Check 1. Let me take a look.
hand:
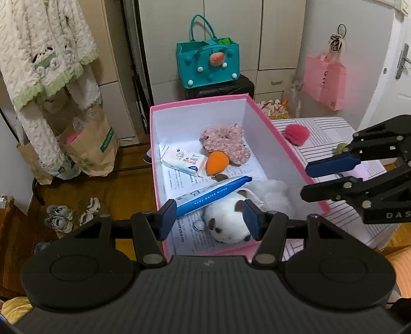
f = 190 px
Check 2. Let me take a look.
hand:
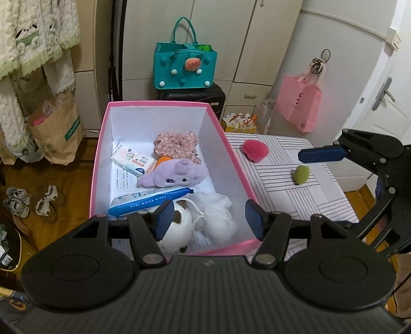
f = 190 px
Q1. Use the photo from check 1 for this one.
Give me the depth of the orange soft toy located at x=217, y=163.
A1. 36.0 cm

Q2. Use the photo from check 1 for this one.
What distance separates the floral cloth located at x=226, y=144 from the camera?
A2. 37.3 cm

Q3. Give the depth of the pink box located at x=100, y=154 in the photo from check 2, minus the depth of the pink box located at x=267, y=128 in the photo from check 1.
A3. -8.3 cm

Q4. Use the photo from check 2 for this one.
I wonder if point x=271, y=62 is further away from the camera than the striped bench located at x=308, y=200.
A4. yes

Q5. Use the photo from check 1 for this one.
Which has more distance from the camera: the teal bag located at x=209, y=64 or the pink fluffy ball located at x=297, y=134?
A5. the teal bag

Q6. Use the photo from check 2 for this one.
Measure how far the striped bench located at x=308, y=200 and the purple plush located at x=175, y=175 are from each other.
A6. 32.3 cm

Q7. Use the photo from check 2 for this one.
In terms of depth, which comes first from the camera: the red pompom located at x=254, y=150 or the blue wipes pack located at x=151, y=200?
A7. the blue wipes pack

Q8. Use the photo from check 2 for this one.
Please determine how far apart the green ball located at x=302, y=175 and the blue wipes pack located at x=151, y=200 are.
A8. 35.2 cm

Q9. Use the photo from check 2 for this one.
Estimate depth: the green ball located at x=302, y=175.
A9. 42.4 cm

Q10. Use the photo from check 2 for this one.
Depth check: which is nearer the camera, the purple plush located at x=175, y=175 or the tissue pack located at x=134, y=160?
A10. the purple plush

